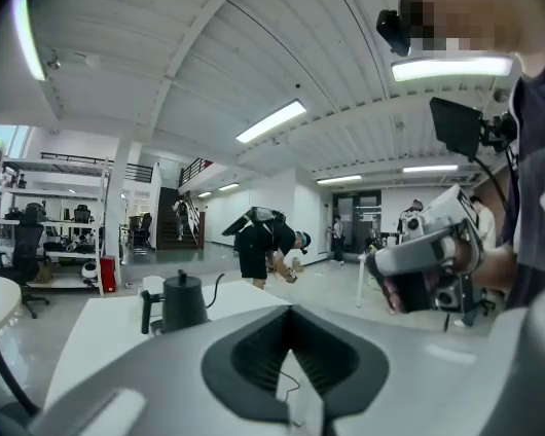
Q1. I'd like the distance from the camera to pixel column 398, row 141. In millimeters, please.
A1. Along the camera's viewing axis, pixel column 398, row 141 is 2231 millimeters out.

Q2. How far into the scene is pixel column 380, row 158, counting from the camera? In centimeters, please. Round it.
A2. The distance from the camera to pixel column 380, row 158 is 302 centimeters.

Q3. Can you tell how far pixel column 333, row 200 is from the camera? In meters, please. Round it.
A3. The camera is separated from pixel column 333, row 200 by 5.26 meters.

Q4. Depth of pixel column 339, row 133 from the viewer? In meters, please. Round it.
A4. Measured from the camera, pixel column 339, row 133 is 2.43 meters away.

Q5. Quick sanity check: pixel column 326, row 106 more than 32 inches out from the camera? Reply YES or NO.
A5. YES.

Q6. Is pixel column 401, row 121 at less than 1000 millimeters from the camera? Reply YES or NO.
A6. NO.

